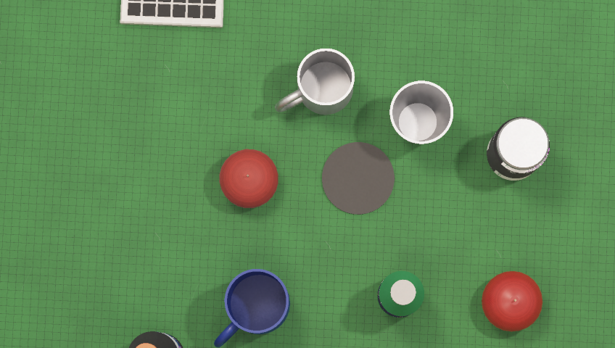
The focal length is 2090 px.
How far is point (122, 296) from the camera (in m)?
2.635
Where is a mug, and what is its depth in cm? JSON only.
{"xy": [322, 83], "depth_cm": 265.4}
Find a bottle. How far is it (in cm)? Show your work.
Location: (400, 294)
Endpoints: (377, 294), (423, 294)
Apparent size = 423 - 377 = 46 px
Physical size ≈ 5.6 cm
Depth = focal length · physical size / apparent size = 2090 · 5.6 / 46 = 254.4 cm
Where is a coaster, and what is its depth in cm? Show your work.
Location: (357, 177)
Endpoints: (322, 178), (394, 178)
Apparent size = 394 - 322 = 72 px
Physical size ≈ 9.1 cm
Depth = focal length · physical size / apparent size = 2090 · 9.1 / 72 = 264.2 cm
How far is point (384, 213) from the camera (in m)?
2.643
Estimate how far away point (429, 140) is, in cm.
254.4
